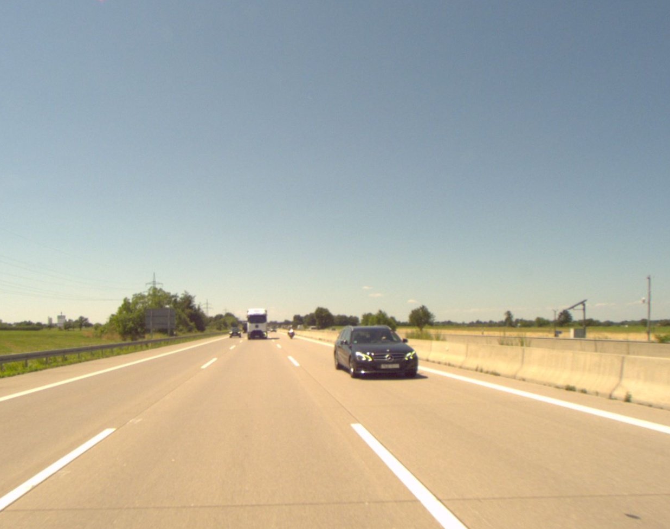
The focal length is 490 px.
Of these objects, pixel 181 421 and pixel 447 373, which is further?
pixel 447 373

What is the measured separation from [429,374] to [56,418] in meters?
10.8

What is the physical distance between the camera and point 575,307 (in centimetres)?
4603

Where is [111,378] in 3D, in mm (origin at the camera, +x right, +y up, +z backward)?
(-7690, -3857, -15594)

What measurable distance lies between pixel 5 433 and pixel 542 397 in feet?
34.4

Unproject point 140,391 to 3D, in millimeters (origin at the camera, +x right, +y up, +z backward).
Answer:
(-5292, -3373, -12361)

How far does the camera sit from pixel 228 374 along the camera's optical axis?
16.4 m

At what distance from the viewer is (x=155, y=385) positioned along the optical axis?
13564 millimetres

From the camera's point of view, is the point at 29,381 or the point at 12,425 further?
the point at 29,381

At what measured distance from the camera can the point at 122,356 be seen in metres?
28.1

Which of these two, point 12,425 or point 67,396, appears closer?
point 12,425

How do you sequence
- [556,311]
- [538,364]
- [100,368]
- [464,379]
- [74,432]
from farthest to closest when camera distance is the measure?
[556,311], [100,368], [464,379], [538,364], [74,432]

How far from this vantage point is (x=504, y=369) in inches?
558

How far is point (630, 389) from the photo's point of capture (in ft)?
31.8

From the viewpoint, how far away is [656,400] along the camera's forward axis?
29.7 feet

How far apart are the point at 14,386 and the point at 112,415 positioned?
7627 millimetres

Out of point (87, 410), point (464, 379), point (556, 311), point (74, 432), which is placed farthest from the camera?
point (556, 311)

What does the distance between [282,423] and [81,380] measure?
10.5 metres

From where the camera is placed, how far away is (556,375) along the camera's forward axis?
11.9 meters

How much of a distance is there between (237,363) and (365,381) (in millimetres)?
9129

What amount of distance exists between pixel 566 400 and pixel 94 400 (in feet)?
34.1

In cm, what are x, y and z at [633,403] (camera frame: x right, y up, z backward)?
(518, -252, -943)

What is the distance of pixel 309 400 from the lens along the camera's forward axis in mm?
10555
